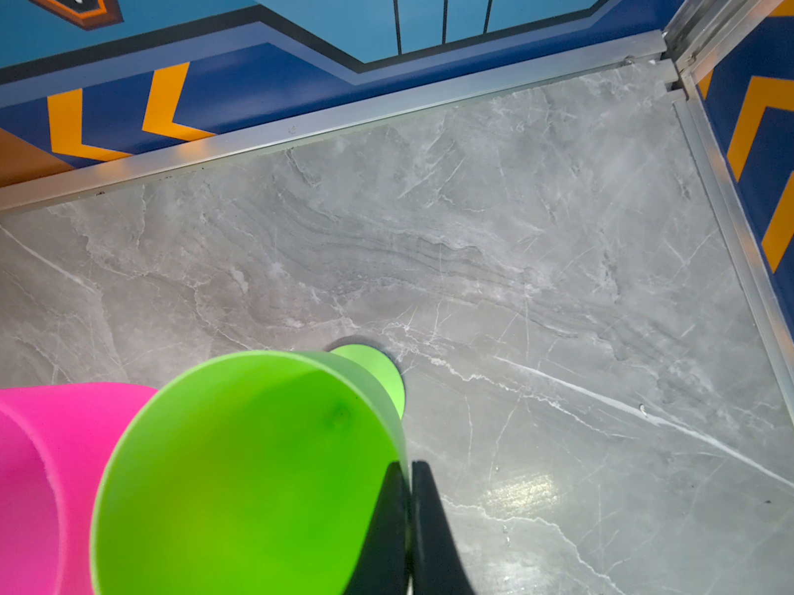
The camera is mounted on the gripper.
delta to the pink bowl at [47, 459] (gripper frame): Left 3.9 inches, up 0.2 inches, forward 0.1 inches
